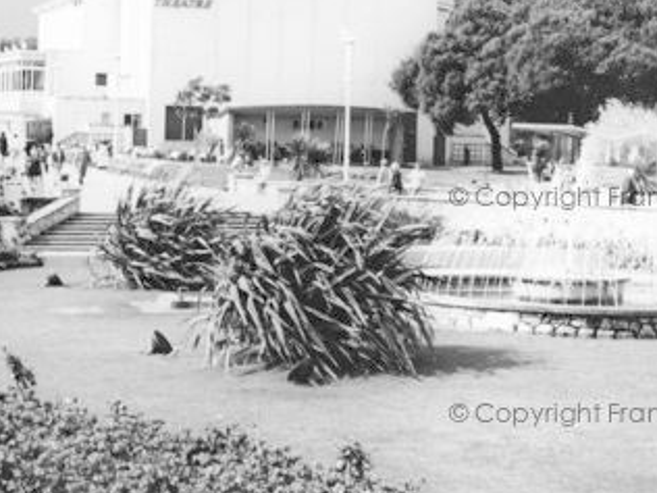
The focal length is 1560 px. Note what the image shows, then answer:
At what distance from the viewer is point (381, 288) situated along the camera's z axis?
18.1 metres

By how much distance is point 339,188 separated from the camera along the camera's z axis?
64.1 feet

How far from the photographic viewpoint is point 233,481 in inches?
433

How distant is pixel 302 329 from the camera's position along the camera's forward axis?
17.5 meters

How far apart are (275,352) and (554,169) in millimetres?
34353

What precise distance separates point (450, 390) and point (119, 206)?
12010 mm

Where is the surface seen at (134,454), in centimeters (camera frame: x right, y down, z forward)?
(-150, 161, 1203)

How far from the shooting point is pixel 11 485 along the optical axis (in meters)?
11.7

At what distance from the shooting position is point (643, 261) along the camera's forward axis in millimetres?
26590

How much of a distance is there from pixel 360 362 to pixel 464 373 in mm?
1187

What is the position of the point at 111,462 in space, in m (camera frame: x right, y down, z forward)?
(-1.63, 1.62, 11.68)

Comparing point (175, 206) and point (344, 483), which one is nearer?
point (344, 483)

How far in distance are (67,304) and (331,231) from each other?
7265 mm

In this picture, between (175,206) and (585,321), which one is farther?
(175,206)

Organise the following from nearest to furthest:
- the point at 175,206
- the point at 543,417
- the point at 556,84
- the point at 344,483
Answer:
the point at 344,483, the point at 543,417, the point at 175,206, the point at 556,84

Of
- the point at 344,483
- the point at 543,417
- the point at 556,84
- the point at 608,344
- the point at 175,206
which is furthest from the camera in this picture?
the point at 556,84

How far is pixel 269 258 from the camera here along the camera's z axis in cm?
1788

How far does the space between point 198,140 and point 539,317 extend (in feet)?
177

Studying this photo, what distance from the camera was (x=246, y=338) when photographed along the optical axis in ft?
59.8

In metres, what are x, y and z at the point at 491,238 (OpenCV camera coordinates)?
(3.03, -0.16, 29.49)

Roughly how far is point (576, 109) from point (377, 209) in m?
48.0

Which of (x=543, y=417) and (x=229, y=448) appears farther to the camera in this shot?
(x=543, y=417)

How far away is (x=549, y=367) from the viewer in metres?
18.5
